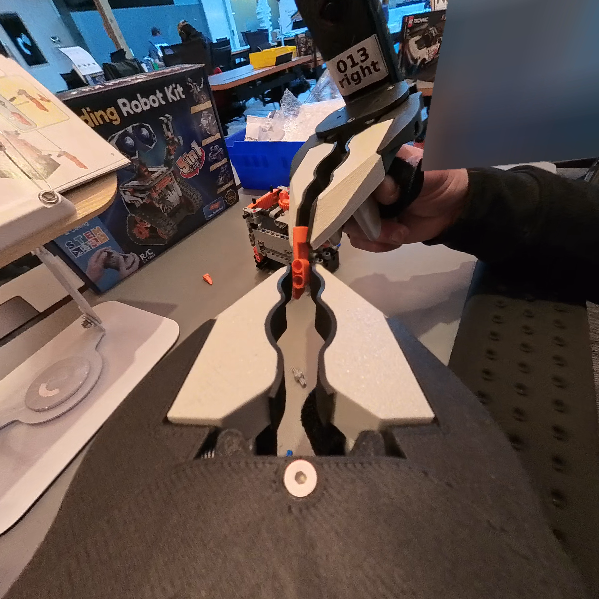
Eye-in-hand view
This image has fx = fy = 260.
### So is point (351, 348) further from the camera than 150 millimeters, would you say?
No.

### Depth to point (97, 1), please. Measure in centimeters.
447.5 centimeters.

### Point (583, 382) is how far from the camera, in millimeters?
203 millimeters.

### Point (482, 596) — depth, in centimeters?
3.7 centimeters.

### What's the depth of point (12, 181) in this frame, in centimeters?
20.6 centimeters.

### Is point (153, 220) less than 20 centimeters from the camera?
No.

